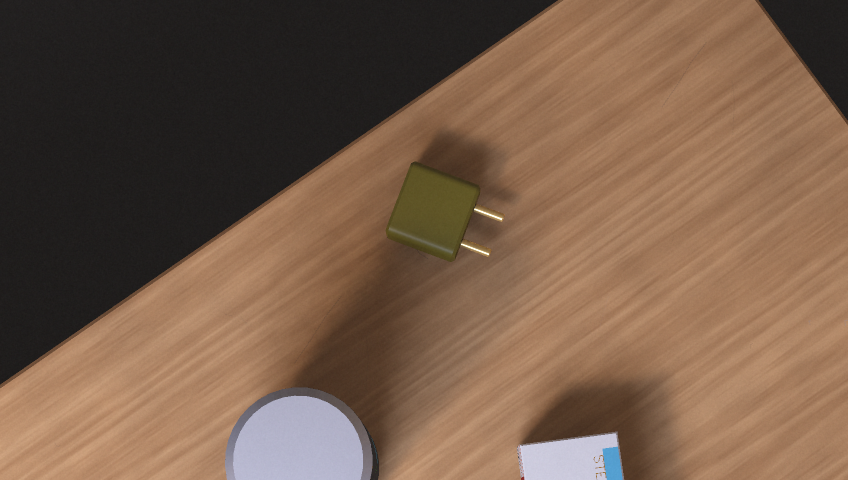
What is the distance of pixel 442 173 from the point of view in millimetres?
1058

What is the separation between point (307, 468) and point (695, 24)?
12.75 inches

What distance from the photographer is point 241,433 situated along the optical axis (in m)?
0.94

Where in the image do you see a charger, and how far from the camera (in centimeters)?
(436,213), 105.4 centimeters

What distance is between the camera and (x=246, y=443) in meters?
0.94

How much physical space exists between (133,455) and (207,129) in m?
0.93

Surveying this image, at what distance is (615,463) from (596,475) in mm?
11

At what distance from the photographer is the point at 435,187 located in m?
1.06

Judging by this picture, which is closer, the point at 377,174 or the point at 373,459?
the point at 373,459

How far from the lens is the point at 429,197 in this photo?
3.462ft

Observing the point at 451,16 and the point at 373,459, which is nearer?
the point at 373,459

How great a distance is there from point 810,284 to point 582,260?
0.381ft

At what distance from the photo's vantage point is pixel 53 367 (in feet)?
3.51

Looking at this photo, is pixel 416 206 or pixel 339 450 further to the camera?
pixel 416 206

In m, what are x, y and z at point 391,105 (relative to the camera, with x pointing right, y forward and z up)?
(-0.030, 1.969, 0.125)

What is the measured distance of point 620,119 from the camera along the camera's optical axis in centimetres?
108.6

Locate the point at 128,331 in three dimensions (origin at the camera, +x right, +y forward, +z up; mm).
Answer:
(-150, 1072, -46)

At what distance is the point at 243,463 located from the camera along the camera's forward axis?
942 mm
